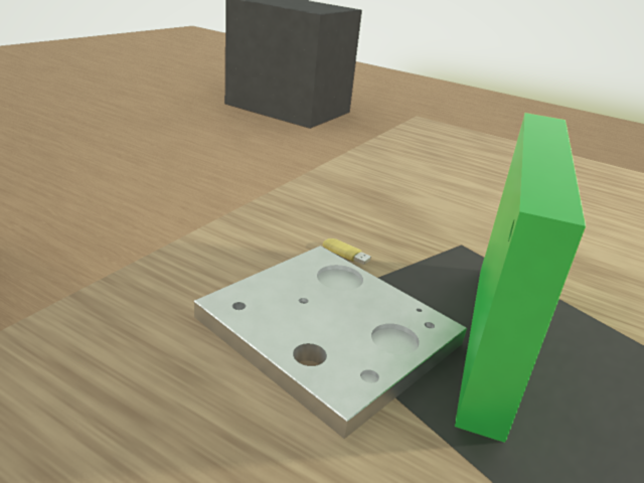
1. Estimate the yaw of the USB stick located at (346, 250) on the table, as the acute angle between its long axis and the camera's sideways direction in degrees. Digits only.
37
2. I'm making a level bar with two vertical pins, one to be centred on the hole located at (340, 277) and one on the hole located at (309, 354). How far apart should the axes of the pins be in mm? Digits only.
104
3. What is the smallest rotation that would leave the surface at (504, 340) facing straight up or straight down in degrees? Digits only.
90
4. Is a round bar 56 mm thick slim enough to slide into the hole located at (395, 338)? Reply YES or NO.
NO
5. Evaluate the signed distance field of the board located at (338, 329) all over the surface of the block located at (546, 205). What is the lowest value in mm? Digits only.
5
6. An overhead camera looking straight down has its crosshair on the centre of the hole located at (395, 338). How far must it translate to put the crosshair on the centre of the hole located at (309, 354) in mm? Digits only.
67
